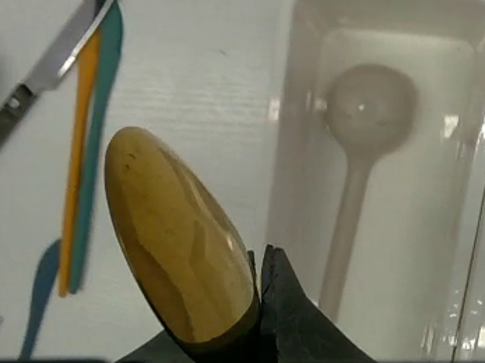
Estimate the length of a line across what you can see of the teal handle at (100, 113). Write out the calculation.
Actual span ≈ 17.8 cm
Edge pixels: (76, 290), (116, 4)
Span in pixels = sqrt((116 - 76)^2 + (290 - 4)^2) = 289 px
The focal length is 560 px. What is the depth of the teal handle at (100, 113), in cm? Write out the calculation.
Depth = focal length * actual span / span in pixels = 560 * 17.8 / 289 = 34.5 cm
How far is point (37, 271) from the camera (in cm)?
35.7
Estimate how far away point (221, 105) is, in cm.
31.2
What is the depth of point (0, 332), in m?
0.370
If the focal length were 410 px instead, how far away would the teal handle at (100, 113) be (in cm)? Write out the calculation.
Depth = focal length * actual span / span in pixels = 410 * 17.8 / 289 = 25.3 cm
